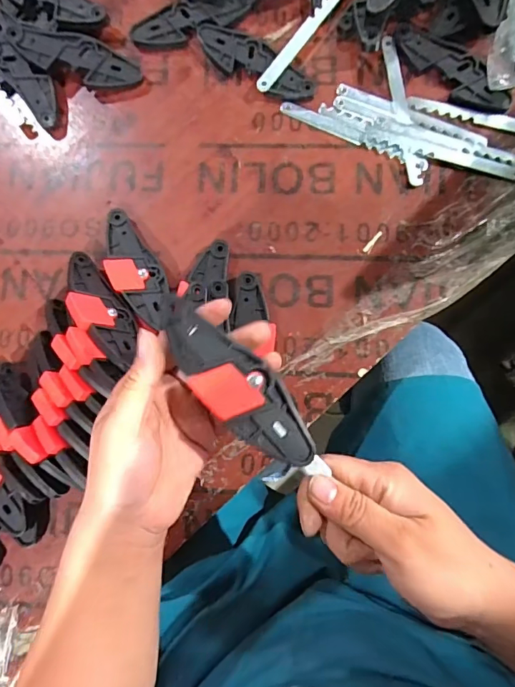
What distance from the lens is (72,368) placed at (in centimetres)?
39.5

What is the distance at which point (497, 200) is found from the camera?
426mm

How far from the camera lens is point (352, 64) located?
446mm

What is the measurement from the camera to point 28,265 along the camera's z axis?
45.1 cm

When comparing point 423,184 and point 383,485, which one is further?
point 423,184

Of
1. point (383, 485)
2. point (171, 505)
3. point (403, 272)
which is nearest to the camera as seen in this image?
point (383, 485)

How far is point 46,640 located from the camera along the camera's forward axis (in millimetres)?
281

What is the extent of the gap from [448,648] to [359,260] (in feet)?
1.056

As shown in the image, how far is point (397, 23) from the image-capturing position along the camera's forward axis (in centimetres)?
43.8

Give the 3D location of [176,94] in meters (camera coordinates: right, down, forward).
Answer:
(-0.081, -0.249, 0.454)

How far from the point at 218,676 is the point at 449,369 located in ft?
1.112

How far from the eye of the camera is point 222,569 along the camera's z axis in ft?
1.405

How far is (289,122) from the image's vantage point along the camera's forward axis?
446mm

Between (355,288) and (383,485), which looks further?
(355,288)

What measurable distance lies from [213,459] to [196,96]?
35.4 cm

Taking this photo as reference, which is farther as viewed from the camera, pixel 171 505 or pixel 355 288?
pixel 355 288

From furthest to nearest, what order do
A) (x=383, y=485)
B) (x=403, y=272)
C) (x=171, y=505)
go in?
(x=403, y=272) > (x=171, y=505) > (x=383, y=485)

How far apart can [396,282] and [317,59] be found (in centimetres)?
23.5

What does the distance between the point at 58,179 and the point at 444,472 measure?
0.465m

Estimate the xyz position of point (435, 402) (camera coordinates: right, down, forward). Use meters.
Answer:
(0.172, 0.057, 0.440)

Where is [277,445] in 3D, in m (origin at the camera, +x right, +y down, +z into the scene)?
(0.012, 0.061, 0.273)

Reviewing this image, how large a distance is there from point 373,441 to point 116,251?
1.028 ft

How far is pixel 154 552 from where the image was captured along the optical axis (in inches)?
11.76
